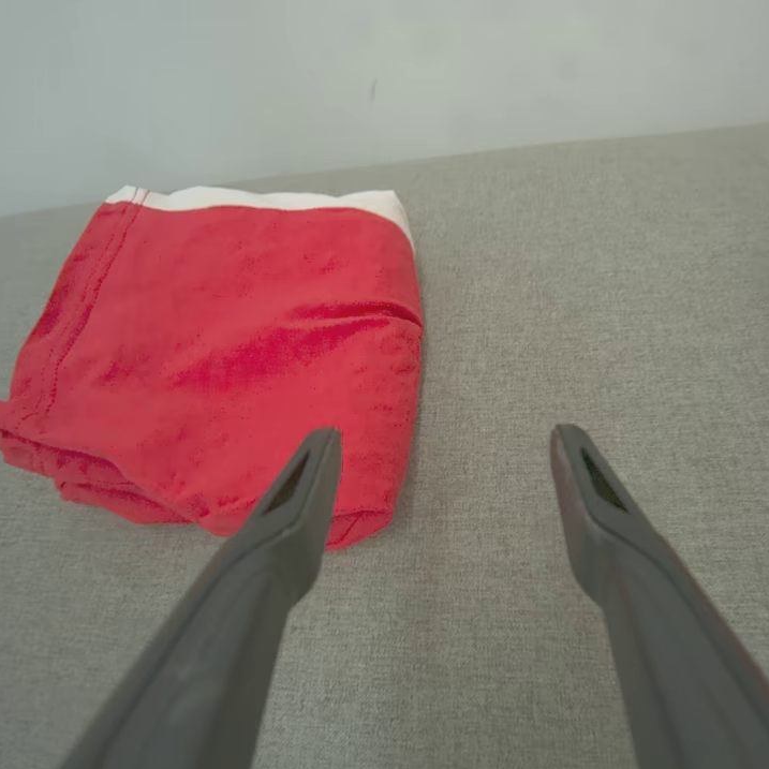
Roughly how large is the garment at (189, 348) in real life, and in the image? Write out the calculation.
Real size: about 16.1 cm
Opposite edges: (32, 329), (419, 377)
Apparent size = sqrt((419 - 32)^2 + (377 - 329)^2) = 390 px
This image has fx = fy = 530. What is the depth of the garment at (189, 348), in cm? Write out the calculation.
Depth = focal length * real size / apparent size = 530 * 16.1 / 390 = 21.9 cm
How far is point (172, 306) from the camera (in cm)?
22.2
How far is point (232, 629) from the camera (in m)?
0.066
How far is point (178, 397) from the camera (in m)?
0.197
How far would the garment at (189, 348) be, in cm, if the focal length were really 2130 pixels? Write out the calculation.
Depth = focal length * real size / apparent size = 2130 * 16.1 / 390 = 87.9 cm
